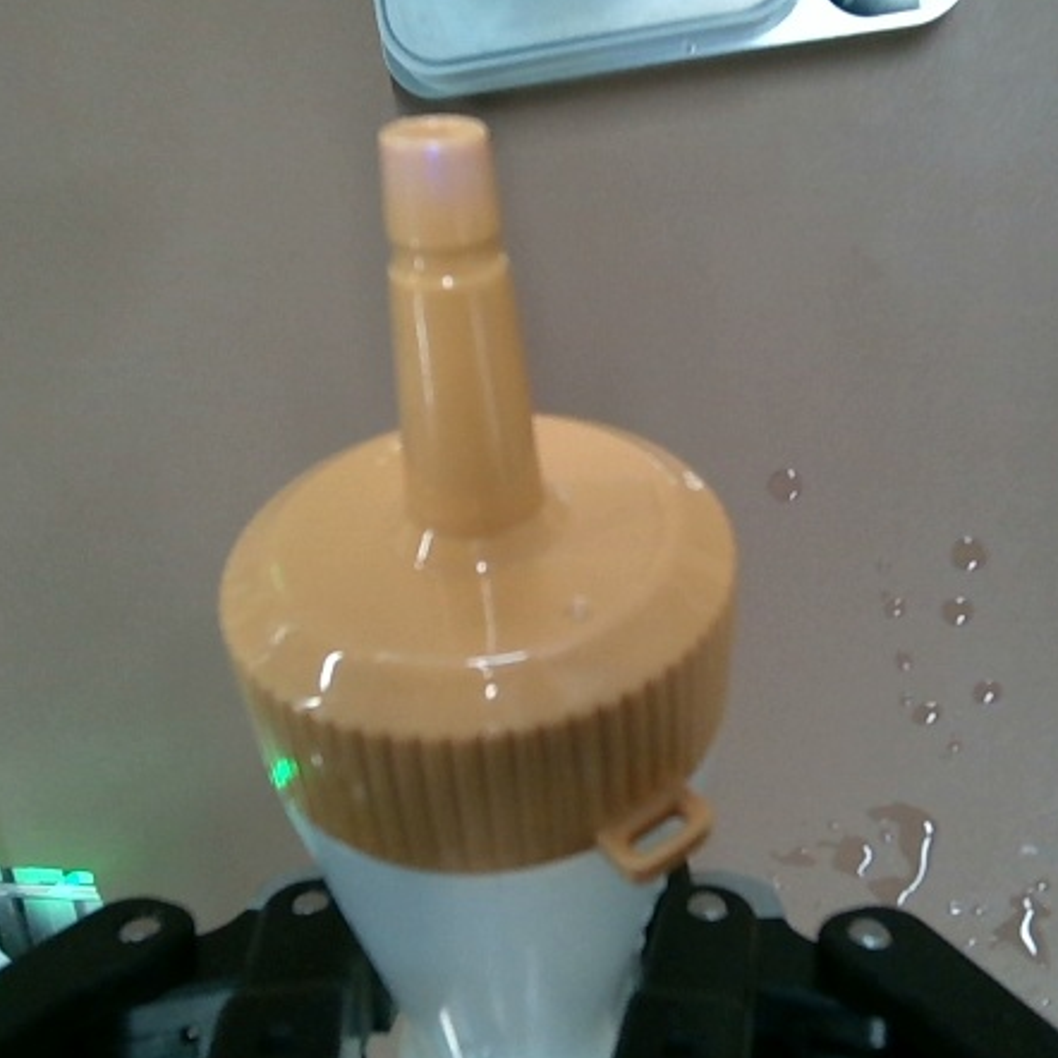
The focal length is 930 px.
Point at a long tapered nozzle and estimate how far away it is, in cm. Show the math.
Location: (460, 369)
Edges: (442, 115), (477, 535)
Size in the image = sqrt((477 - 442)**2 + (535 - 115)**2) = 421 px
Physical size ~ 3.6 cm
Distance from the camera = focal length * physical size / size in the image = 930 * 3.6 / 421 = 8.0 cm
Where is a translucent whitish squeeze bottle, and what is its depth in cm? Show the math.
Location: (477, 611)
Edges: (226, 571), (731, 619)
Size in the image = sqrt((731 - 226)**2 + (619 - 571)**2) = 507 px
Physical size ~ 4.7 cm
Distance from the camera = focal length * physical size / size in the image = 930 * 4.7 / 507 = 8.6 cm
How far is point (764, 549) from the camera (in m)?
0.369
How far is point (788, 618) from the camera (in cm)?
37.4
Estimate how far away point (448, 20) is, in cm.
31.2
